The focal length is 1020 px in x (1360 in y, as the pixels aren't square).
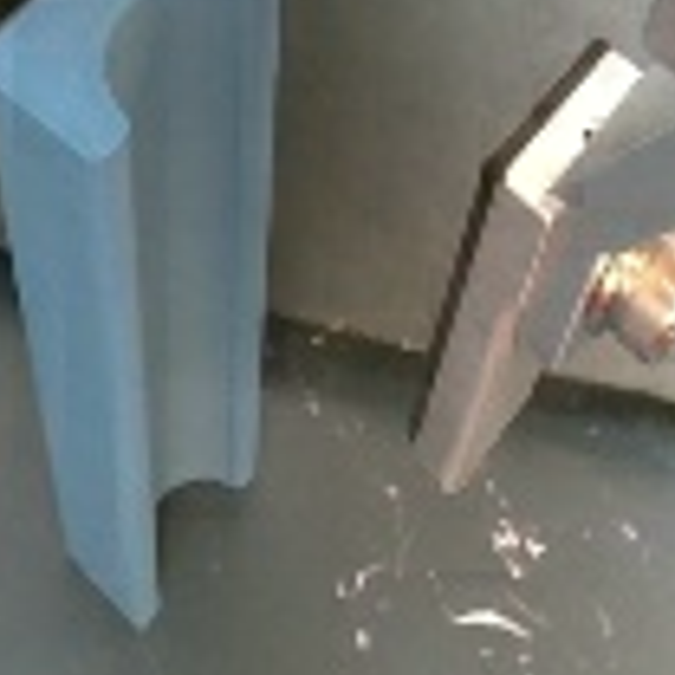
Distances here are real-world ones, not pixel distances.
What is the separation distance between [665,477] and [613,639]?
33 millimetres

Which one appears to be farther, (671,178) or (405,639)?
(405,639)

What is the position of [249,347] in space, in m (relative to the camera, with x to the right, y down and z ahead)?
(-0.016, 0.001, 0.188)

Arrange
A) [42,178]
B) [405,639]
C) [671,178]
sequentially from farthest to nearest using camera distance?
[405,639]
[42,178]
[671,178]

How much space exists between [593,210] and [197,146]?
0.07 m

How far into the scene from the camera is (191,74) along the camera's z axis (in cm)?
14.8

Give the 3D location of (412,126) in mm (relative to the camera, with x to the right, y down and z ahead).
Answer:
(15, -33, 221)

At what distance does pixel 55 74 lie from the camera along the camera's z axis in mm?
127

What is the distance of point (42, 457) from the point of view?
8.45 inches

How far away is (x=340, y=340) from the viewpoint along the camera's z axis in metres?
0.24

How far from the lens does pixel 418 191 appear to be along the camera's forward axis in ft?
0.73

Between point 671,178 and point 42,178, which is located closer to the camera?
point 671,178

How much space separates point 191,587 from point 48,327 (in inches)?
2.62

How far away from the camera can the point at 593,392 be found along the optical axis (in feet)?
0.76

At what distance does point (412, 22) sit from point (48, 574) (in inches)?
4.52

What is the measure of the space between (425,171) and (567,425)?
0.171 feet

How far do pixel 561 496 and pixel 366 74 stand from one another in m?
0.08

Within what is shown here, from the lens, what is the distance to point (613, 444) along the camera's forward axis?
0.23 meters

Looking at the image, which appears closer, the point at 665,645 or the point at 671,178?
the point at 671,178

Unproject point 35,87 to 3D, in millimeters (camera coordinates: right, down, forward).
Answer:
(-38, -24, 125)

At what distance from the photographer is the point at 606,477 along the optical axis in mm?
228

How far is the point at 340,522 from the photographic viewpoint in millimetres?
216

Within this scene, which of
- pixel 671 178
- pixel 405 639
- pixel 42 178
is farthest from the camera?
pixel 405 639
